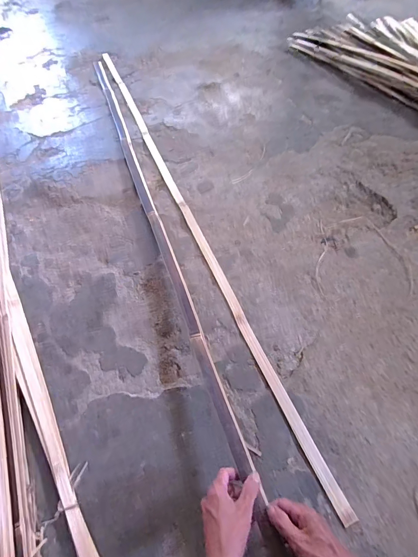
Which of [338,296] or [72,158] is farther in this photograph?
[72,158]

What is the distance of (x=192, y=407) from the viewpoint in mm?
628

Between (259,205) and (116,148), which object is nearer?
(259,205)

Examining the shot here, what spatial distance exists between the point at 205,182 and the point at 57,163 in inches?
21.36

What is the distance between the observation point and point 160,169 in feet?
3.44

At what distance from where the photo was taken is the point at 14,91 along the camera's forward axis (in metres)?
1.42

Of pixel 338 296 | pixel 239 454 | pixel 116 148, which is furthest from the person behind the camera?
pixel 116 148

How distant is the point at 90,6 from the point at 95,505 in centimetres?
267.1

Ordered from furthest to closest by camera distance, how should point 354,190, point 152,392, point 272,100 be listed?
point 272,100
point 354,190
point 152,392

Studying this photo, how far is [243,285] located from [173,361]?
251mm

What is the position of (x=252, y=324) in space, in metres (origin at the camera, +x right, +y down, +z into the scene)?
(0.100, 0.106, 0.722)

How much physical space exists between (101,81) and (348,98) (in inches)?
41.31

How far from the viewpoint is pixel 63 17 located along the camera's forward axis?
77.47 inches

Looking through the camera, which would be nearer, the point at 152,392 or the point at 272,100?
the point at 152,392

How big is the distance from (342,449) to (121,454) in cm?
40.5

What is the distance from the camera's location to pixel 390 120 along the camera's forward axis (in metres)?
1.11

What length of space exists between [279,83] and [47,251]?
115.1cm

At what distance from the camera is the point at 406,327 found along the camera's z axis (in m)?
0.70

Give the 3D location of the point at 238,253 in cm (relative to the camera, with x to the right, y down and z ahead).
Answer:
(7.9, -6.6, 84.5)

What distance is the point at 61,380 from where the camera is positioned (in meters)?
0.67

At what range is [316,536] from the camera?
41.6 centimetres

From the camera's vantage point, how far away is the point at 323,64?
141.8 centimetres

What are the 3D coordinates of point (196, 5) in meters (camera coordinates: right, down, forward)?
(-0.081, -1.737, 2.030)
